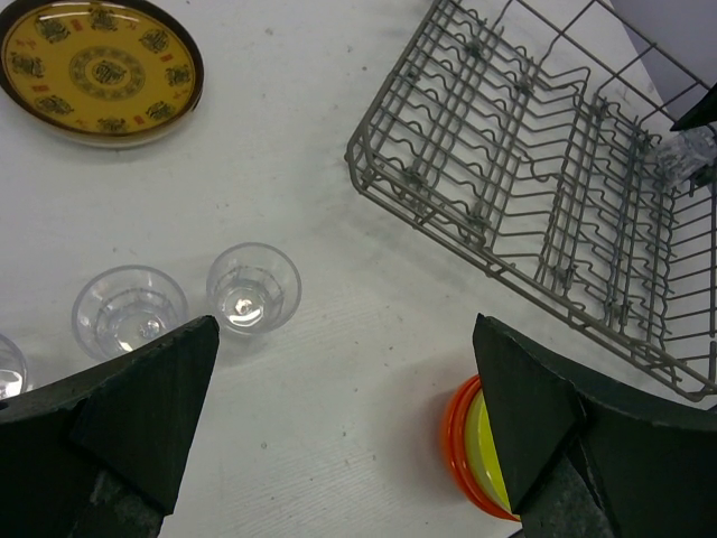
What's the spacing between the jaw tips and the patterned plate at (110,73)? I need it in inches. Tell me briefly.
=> roughly 13.9 inches
